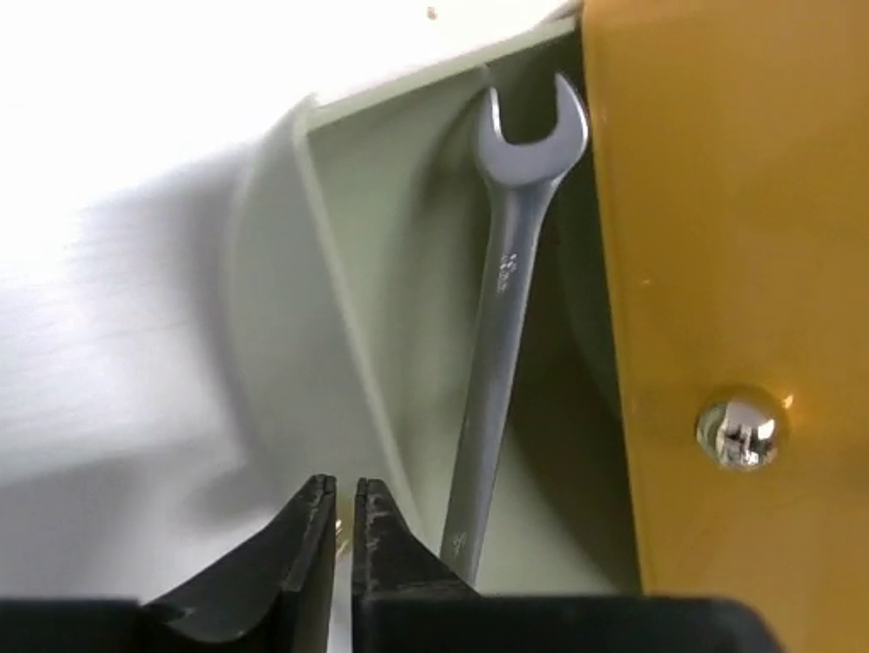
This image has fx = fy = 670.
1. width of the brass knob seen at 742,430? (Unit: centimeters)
The brass knob seen at 742,430: about 2.2 centimeters.
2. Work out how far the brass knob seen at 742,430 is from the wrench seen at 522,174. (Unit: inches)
approx 3.6 inches
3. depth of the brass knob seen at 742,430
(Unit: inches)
7.1 inches or so.
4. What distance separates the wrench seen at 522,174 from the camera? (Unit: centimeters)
About 17.7 centimeters from the camera.
